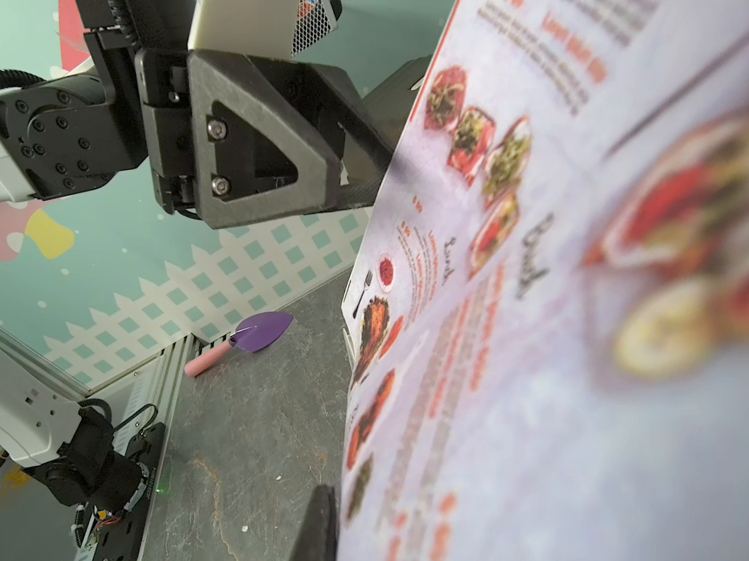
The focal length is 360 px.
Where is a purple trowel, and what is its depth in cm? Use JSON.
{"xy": [258, 328], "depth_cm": 64.0}
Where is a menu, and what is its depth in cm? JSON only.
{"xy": [599, 298], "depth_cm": 5.1}
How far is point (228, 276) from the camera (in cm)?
70.6
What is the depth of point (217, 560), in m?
0.400
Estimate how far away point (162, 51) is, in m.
0.154
